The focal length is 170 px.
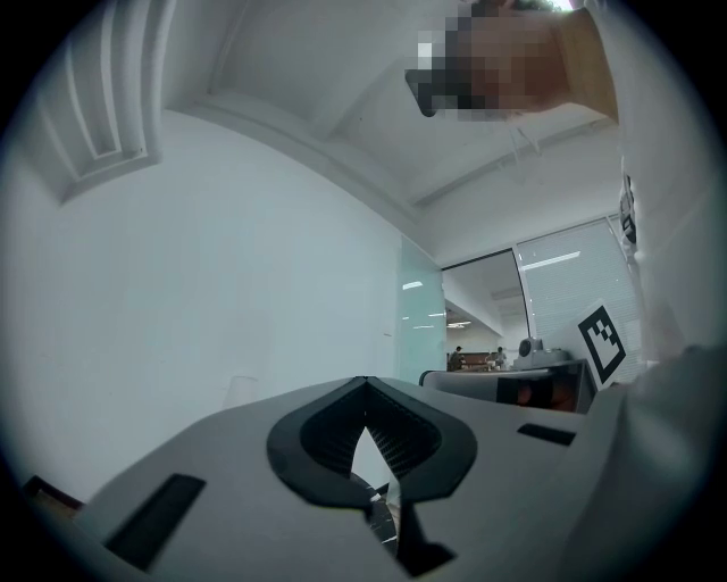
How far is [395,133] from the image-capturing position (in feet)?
5.10

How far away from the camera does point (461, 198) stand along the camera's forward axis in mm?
1996

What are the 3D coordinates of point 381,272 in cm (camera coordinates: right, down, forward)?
(15.0, -15.6, 143.8)

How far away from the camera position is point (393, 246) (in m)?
1.65

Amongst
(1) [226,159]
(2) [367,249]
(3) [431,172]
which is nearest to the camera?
(1) [226,159]

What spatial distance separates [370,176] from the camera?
188.7 centimetres

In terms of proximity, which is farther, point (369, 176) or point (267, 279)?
point (369, 176)

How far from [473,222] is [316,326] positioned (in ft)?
6.93

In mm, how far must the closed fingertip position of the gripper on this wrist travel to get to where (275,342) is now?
855

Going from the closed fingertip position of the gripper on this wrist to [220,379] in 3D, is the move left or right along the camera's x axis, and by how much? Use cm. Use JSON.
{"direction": "left", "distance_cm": 64.9}

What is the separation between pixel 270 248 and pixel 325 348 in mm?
658

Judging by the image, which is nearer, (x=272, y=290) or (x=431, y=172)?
(x=272, y=290)

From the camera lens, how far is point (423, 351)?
1498mm

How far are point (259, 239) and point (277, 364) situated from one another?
0.68 metres

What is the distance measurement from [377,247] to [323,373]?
109.5 cm

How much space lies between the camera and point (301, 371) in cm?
85.1

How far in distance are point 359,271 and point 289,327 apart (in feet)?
2.16

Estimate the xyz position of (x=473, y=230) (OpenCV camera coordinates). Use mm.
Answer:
(1325, -731, 1799)

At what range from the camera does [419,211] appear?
8.096ft

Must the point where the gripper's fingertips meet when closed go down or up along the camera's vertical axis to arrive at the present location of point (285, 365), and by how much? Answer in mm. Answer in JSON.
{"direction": "down", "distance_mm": 337}

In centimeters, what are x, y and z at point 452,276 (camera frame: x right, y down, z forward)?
(121.0, -18.8, 216.2)

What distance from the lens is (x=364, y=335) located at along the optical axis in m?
1.18

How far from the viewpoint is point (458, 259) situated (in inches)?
73.80

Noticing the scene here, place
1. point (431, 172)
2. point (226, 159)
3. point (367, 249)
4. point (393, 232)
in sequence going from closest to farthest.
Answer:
point (226, 159), point (367, 249), point (393, 232), point (431, 172)

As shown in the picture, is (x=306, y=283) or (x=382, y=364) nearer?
(x=306, y=283)

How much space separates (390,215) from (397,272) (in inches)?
38.13

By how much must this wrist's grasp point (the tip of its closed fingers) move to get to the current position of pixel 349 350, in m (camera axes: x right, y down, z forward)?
(-0.100, 0.338, 0.964)
